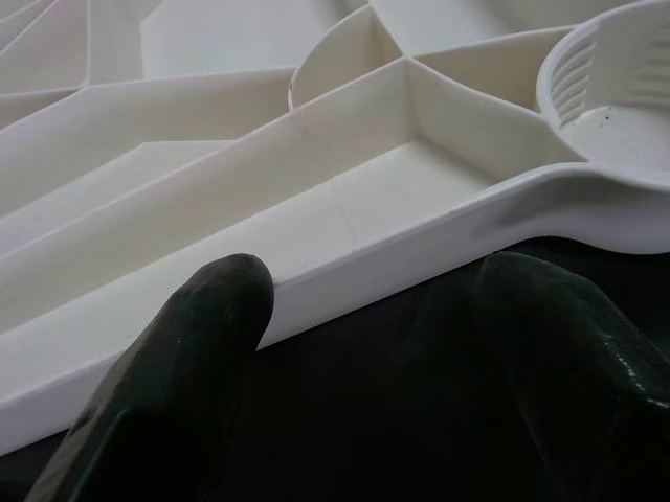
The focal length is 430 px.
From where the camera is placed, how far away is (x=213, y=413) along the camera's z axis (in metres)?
0.063

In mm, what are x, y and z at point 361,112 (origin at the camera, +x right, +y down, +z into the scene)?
(7, -46, 144)

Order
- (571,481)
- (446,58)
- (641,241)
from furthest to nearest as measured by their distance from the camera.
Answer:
(446,58)
(641,241)
(571,481)

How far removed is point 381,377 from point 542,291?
55 mm

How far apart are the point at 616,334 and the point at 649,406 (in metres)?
0.012

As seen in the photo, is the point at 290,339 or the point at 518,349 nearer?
the point at 518,349

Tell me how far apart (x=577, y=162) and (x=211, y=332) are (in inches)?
3.30

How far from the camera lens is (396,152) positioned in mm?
156

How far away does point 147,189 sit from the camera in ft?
0.491

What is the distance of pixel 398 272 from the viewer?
113 millimetres

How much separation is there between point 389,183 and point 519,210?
2.18 inches

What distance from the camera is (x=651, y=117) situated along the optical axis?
0.424 feet

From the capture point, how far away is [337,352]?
0.122m

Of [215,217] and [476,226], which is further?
[215,217]

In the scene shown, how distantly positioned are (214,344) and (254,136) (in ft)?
0.309

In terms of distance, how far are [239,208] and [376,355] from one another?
0.245ft

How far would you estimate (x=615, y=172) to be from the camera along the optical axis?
0.090 m

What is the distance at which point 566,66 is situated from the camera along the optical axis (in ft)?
0.393

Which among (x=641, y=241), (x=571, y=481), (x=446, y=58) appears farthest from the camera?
(x=446, y=58)

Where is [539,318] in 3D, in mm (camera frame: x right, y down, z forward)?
(34, 12, 72)

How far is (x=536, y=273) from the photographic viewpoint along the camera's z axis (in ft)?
0.258

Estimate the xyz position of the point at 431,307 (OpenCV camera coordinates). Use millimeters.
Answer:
(26, 17, 119)

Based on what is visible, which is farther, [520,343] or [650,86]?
[650,86]
